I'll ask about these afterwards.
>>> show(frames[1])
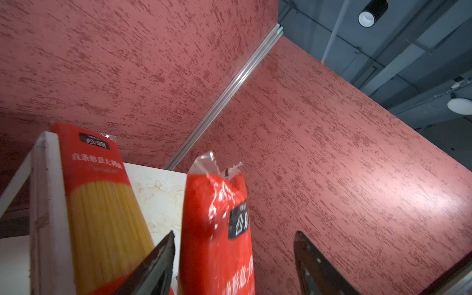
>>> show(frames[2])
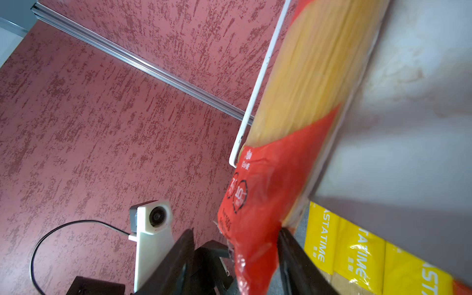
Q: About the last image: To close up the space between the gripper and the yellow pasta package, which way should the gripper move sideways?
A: Right
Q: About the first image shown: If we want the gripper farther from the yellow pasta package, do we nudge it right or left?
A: Right
